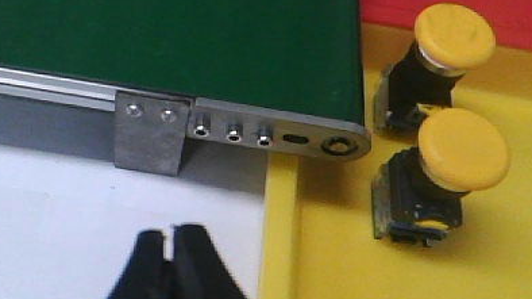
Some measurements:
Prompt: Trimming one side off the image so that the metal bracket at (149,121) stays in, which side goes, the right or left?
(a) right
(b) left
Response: (a) right

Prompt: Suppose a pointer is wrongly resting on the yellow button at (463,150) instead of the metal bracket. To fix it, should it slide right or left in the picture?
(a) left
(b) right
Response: (a) left

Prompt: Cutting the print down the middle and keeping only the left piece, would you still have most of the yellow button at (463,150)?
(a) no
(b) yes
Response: (a) no

